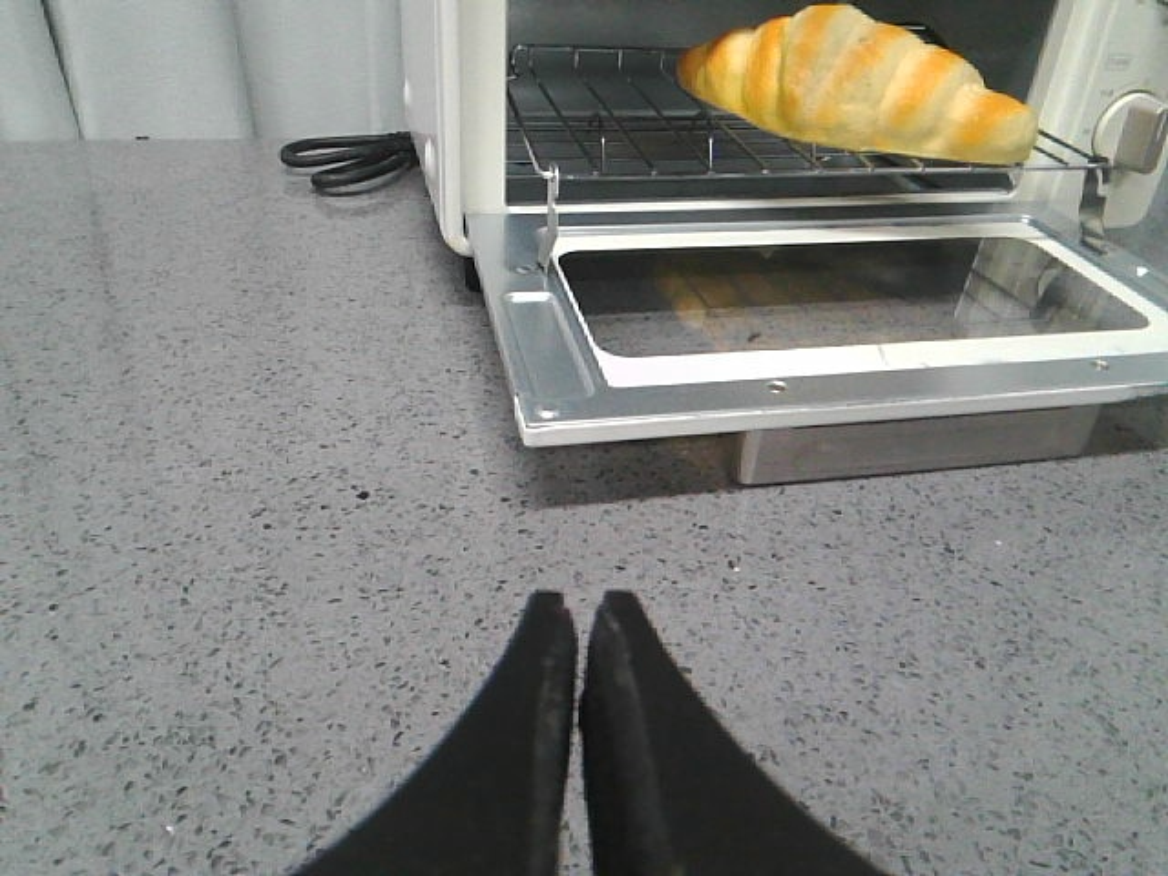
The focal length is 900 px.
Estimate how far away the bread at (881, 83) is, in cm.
38.3
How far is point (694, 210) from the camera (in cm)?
40.9
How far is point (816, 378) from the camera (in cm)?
29.3
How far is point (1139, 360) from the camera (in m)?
0.319
